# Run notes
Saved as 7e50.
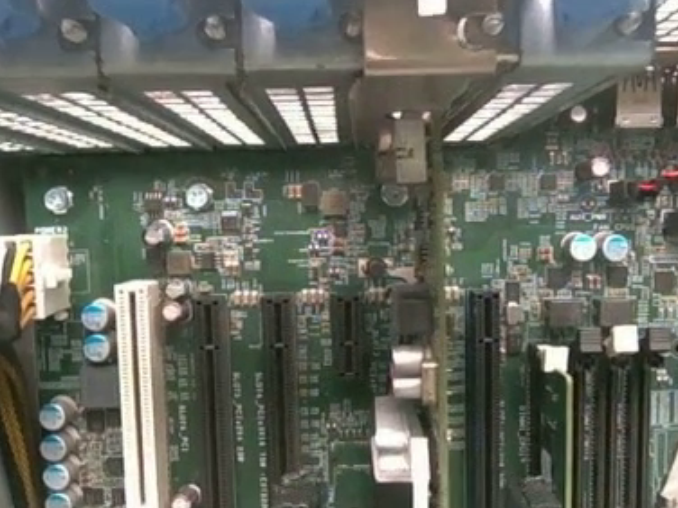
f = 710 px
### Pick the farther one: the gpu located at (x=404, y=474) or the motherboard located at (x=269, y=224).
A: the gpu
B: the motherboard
B

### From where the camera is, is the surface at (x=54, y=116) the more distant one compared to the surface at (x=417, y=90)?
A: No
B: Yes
B

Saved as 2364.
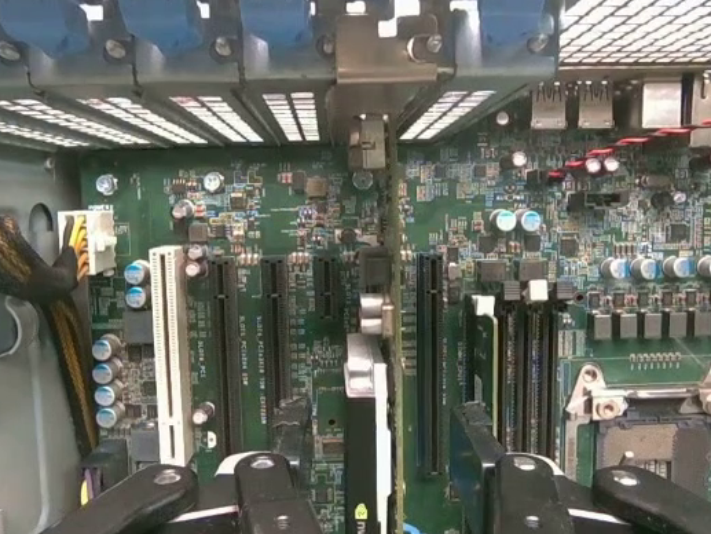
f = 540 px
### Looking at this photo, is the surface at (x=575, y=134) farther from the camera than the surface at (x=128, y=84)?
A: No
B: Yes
B

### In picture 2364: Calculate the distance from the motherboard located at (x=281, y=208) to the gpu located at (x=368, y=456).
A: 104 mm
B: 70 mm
A

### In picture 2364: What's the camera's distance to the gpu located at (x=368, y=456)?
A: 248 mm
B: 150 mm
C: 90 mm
B

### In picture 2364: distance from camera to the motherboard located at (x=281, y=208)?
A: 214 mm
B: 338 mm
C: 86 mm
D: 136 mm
A

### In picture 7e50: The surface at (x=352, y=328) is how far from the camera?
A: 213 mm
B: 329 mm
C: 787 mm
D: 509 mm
A

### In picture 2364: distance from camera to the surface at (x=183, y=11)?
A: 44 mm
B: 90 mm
B

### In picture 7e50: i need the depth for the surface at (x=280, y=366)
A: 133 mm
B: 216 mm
B

